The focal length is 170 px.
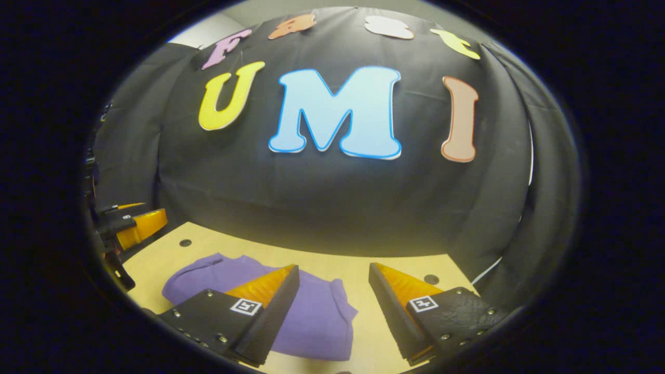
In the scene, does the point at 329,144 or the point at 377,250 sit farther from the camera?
the point at 377,250

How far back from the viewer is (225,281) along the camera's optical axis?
0.28 m

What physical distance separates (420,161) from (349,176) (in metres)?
0.19

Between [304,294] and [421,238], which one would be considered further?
[421,238]

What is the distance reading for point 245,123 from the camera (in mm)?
419

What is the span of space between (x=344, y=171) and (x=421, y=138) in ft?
0.73

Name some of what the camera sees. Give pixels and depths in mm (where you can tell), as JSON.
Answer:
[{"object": "table", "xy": [337, 270], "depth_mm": 419}, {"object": "garment", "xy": [317, 311], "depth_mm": 248}, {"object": "white cable", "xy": [479, 277]}]

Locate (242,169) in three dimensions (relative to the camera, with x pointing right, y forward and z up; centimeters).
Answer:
(-27.5, 45.1, 7.6)

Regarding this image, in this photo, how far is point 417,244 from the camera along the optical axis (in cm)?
46.6

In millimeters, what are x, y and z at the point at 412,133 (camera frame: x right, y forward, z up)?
(199, 361, 165)

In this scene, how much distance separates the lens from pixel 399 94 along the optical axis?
1.103 ft

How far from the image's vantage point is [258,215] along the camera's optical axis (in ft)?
1.58

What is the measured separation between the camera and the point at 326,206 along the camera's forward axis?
44.5 centimetres

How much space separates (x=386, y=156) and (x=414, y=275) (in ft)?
1.26

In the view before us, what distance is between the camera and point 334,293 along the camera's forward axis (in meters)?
0.32

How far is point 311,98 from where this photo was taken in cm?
37.3

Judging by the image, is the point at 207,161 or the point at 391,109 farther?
the point at 207,161

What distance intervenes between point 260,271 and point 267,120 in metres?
0.47
